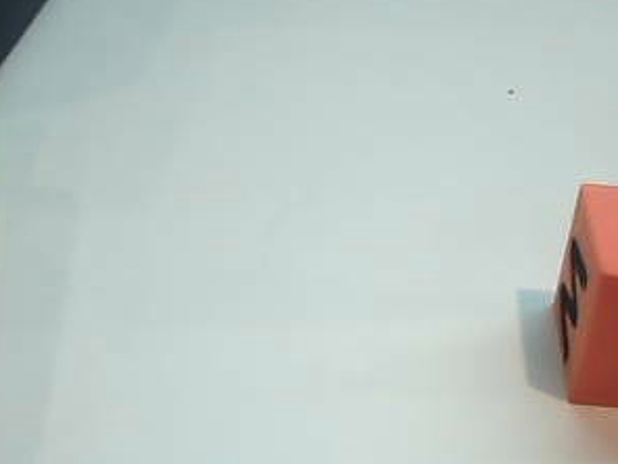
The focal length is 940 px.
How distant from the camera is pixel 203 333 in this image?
31.6 centimetres

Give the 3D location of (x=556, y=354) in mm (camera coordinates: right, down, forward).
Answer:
(83, 41, 311)

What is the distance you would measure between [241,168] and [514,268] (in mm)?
126

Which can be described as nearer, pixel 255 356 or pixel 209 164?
pixel 255 356

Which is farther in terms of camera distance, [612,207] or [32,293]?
[32,293]

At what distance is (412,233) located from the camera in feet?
1.211

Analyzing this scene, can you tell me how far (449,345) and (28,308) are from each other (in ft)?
0.470

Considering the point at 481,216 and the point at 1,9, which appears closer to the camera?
the point at 481,216

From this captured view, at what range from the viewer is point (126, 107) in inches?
17.68

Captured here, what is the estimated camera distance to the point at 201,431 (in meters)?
0.279

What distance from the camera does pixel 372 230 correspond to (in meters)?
0.368

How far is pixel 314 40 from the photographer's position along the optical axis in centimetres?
51.9

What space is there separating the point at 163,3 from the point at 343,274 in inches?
10.76

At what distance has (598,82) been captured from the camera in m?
0.486

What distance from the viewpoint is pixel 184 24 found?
1.747ft

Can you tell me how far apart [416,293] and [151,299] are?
0.306ft

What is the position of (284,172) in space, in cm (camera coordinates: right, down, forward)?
(-1.0, -2.5, 40.3)

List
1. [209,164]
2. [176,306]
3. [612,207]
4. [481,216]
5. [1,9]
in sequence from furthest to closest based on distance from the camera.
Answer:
[1,9] > [209,164] > [481,216] > [176,306] > [612,207]

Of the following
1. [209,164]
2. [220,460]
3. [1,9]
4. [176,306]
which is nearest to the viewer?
[220,460]

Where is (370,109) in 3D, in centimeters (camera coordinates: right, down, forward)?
(2.9, -5.8, 45.4)

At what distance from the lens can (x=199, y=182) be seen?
1.297 feet

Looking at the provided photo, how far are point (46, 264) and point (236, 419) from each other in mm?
106

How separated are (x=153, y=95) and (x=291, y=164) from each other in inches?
3.56
